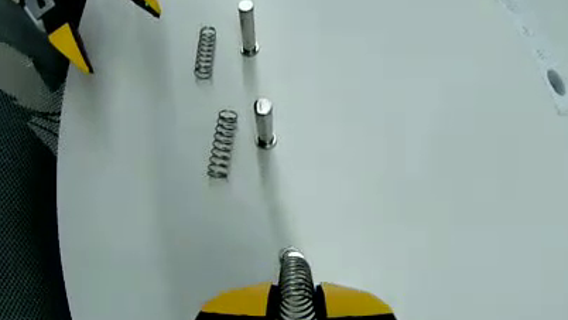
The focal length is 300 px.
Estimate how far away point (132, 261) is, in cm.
19.3
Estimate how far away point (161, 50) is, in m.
0.259
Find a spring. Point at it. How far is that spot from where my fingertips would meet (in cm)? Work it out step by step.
Where the fingertips would meet: at (306, 280), depth ~ 12.5 cm
Spring: at (228, 119), depth ~ 23.5 cm
Forward = object depth - fingertip depth = 23.5 - 12.5 = 11.0 cm
Right of the fingertips ~ -6.0 cm
Down from the fingertips ~ -8.1 cm
Straight-line distance = sqrt(forward**2 + right**2 + down**2) = sqrt(11.0**2 + (-6.0)**2 + (-8.1)**2) = 14.9 cm
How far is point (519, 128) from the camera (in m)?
0.256
